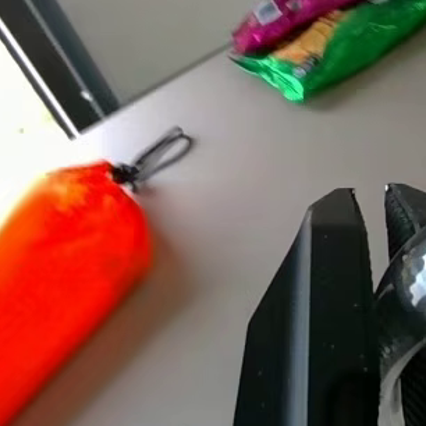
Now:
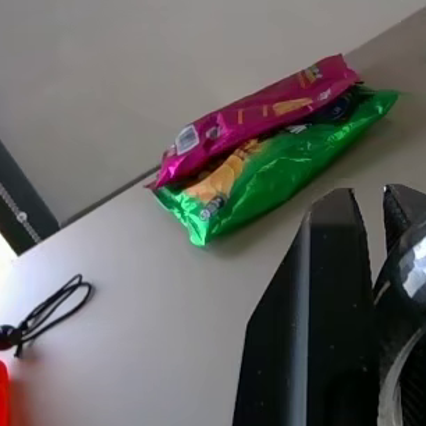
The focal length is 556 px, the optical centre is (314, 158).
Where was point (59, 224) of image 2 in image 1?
[124, 98]
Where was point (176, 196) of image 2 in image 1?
[262, 61]
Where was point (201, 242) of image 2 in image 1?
[298, 97]
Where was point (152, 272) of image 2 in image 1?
[249, 124]
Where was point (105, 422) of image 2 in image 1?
[238, 231]
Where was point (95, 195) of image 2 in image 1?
[155, 78]
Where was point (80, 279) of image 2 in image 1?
[179, 131]
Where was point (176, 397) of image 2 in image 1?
[302, 210]
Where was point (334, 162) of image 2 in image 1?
[414, 33]
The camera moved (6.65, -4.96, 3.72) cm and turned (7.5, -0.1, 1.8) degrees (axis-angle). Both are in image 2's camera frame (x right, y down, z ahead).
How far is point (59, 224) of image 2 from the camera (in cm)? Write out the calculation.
In image 1: (124, 98)
Lens distortion: small
Without the rotation = (124, 98) rotated by (-7.5, 0.1, -1.8) degrees = (125, 177)
Shift in x = 125 - 59 = 66 px
Pixels from centre = 125 - 314 = -189 px
Depth = (focal length × move right - pixels from centre × move ahead) / shift = (556 × 6.65 - (-189) × 3.72) / 66 = (3697.4 - (-703.08)) / 66 = 4400.48 / 66 = 66.7 cm
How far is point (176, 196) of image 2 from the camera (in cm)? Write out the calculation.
In image 1: (262, 61)
Lens distortion: small
Without the rotation = (262, 61) rotated by (-7.5, 0.1, -1.8) degrees = (262, 136)
Shift in x = 262 - 176 = 86 px
Pixels from centre = 262 - 314 = -52 px
Depth = (focal length × move right - pixels from centre × move ahead) / shift = (556 × 6.65 - (-52) × 3.72) / 86 = (3697.4 - (-193.44)) / 86 = 3890.84 / 86 = 45.2 cm
